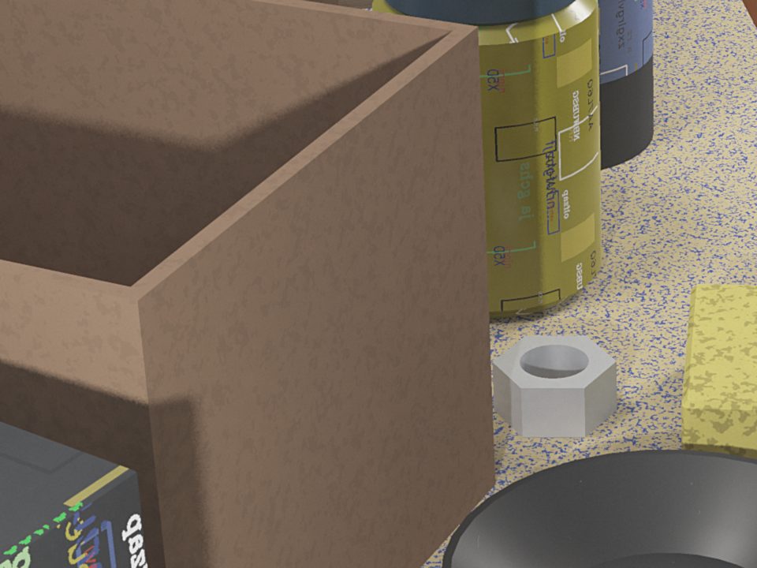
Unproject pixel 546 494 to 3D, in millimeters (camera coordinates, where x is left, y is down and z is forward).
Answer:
(-55, 69, 884)

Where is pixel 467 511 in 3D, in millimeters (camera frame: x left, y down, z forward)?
(-30, 77, 913)

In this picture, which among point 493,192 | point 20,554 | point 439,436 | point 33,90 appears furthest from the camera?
point 493,192

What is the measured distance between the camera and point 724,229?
109.4cm

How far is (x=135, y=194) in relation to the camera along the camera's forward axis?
943mm

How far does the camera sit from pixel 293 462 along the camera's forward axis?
792 mm

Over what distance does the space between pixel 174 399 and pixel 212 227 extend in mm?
48

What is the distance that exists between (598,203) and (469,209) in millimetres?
181

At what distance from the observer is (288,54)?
0.884 meters

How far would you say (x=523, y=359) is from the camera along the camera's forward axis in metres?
0.970

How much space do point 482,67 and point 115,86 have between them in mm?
141

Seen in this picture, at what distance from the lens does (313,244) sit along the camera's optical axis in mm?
779

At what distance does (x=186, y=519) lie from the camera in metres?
0.741

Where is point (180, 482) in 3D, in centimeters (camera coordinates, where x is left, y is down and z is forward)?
(5.4, 5.4, 73.4)

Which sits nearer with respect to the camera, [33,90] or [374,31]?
[374,31]

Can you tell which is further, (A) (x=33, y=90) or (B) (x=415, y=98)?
(A) (x=33, y=90)

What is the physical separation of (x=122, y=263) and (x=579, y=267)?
18.6 centimetres

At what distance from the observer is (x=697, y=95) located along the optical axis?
1.215m

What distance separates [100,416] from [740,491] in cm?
25.4

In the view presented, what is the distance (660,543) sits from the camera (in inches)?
34.69

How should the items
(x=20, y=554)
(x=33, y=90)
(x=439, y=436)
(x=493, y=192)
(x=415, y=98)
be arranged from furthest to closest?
(x=493, y=192), (x=33, y=90), (x=439, y=436), (x=415, y=98), (x=20, y=554)

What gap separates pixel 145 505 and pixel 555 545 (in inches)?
7.56
